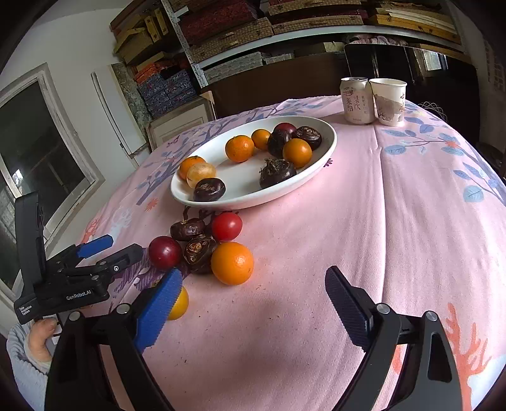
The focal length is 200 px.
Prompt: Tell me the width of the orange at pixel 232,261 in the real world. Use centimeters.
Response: I'd estimate 3.4 cm.

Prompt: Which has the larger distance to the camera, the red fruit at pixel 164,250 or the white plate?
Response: Probably the white plate.

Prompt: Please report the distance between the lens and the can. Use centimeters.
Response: About 25.7 cm from the camera.

